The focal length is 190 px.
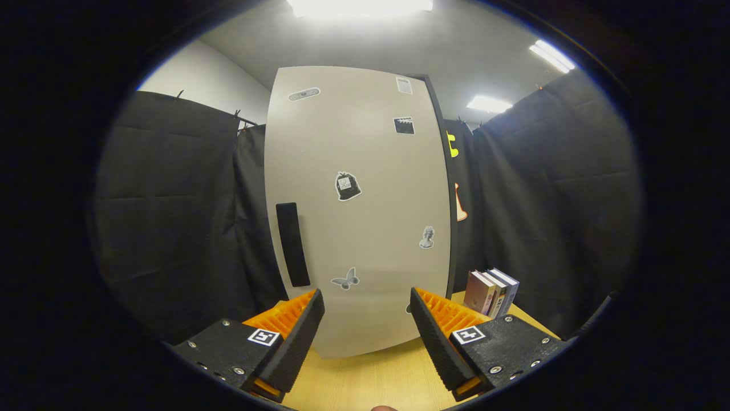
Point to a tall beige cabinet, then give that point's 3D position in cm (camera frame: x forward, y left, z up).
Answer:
(357, 205), at (29.5, 2.0, 1.3)

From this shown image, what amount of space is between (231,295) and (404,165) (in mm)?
1102

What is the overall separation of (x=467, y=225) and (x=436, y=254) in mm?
913

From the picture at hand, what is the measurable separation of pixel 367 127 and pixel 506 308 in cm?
76.7

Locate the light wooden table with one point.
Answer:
[370, 379]

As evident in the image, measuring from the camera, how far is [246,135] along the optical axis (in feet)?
3.335

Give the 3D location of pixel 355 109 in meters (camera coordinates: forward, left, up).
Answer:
(0.284, 0.027, 0.211)

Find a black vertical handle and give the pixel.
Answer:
(292,244)

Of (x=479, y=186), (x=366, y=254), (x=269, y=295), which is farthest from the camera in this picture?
(x=479, y=186)

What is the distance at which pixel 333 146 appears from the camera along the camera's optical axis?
10.89 inches

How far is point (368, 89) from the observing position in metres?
0.290

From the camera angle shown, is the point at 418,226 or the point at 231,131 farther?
the point at 231,131

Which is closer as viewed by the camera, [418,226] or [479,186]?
[418,226]

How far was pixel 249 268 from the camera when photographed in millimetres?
871

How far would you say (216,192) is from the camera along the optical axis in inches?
30.90

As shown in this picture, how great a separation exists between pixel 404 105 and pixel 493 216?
3.407 feet

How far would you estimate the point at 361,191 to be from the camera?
29.6 centimetres

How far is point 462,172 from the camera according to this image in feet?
3.896

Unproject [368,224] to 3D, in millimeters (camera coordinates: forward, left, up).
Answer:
(302, 2, -21)

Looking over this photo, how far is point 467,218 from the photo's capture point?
3.677ft
